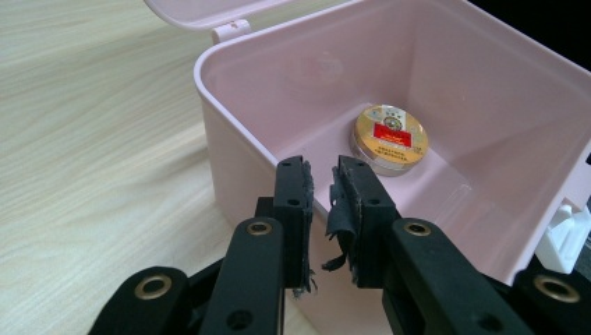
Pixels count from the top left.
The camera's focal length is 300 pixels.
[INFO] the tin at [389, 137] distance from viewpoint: 0.274 metres
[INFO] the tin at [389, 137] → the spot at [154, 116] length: 0.216 metres
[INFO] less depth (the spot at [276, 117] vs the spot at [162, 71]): the spot at [276, 117]
